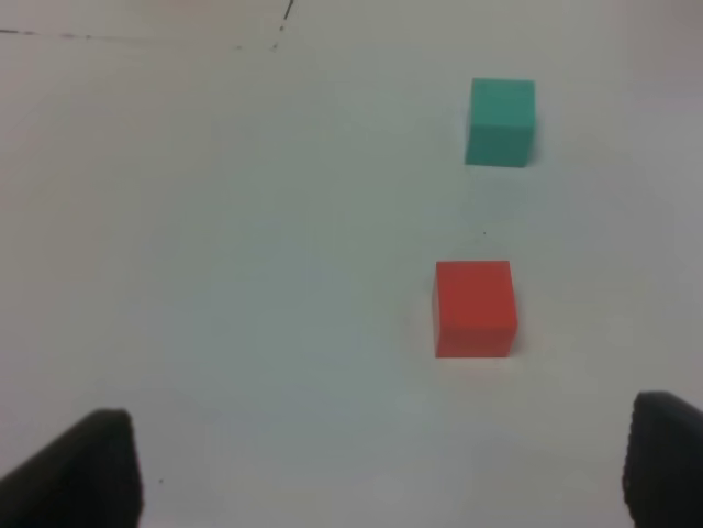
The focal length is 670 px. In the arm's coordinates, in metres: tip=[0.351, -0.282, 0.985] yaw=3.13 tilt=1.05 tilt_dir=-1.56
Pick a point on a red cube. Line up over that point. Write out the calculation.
Red cube: pixel (473, 307)
Where the gripper would land: below the image
Error right in the image ≈ 0.063 m
Error up in the image ≈ 0.148 m
Image right, in the arm's axes = (cos(yaw), sin(yaw)) = (cos(3.13), sin(3.13)) = (-1.000, 0.012)
Image up, in the arm's axes = (-sin(yaw), cos(yaw)) = (-0.012, -1.000)
Move = error right × image right + error up × image up = 0.063 × (-1.000, 0.012) + 0.148 × (-0.012, -1.000) = (-0.065, -0.147) m
Target = tip + move = (0.351, -0.282) + (-0.065, -0.147) = (0.286, -0.429) m
Distance to move = √((-0.065)² + (-0.147)²) = 0.161 m
Lined up before the move (within 0.02 m)? 0.161 ≥ 0.02, so no
